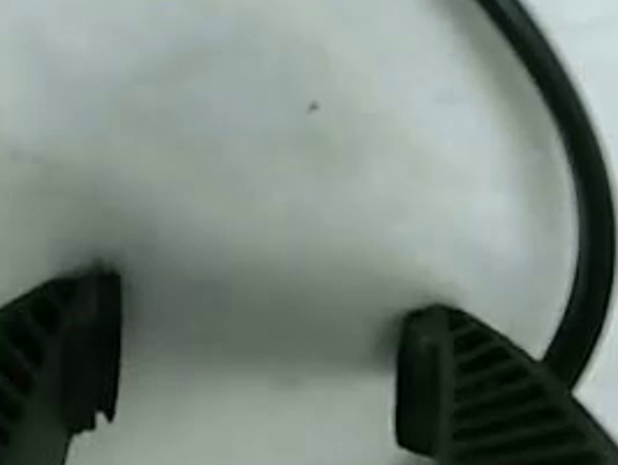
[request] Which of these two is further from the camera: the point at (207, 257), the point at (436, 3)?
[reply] the point at (207, 257)
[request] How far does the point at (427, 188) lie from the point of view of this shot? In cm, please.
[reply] 14.9 cm
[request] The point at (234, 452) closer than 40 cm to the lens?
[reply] yes
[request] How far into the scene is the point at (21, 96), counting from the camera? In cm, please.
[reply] 13.6 cm
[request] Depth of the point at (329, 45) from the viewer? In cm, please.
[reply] 13.4 cm
